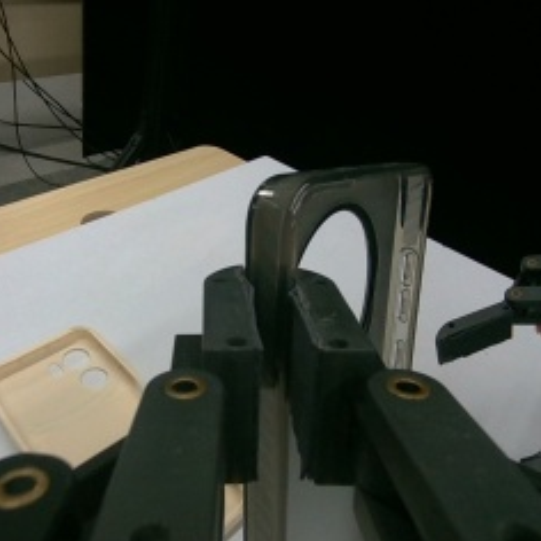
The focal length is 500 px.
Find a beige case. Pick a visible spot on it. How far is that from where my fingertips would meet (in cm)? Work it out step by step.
Where the fingertips would meet: at (266, 308), depth ~ 11.4 cm
Beige case: at (65, 390), depth ~ 31.5 cm
Forward = object depth - fingertip depth = 31.5 - 11.4 = 20.1 cm
Right of the fingertips ~ -11.0 cm
Down from the fingertips ~ 6.6 cm
Straight-line distance = sqrt(forward**2 + right**2 + down**2) = sqrt(20.1**2 + (-11.0)**2 + 6.6**2) = 23.8 cm
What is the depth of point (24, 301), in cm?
37.3
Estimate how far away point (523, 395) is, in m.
0.377
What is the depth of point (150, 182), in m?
0.589
